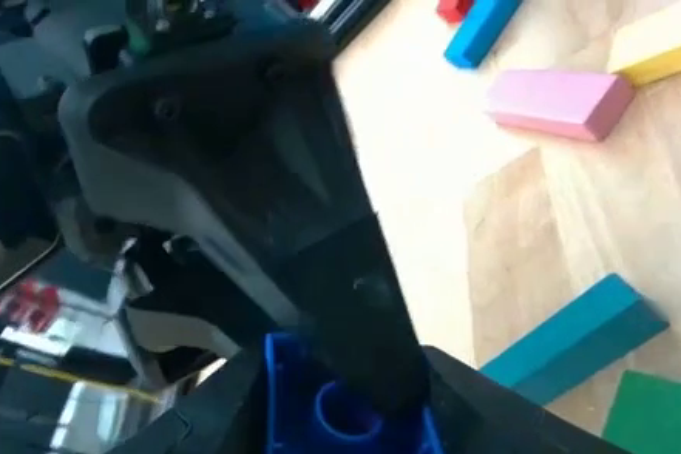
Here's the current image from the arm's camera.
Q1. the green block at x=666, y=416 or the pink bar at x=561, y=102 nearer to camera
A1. The green block is closer to the camera.

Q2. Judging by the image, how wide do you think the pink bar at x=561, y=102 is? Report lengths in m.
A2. Just about 0.028 m.

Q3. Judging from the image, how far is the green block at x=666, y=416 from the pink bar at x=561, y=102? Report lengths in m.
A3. Close to 0.142 m.

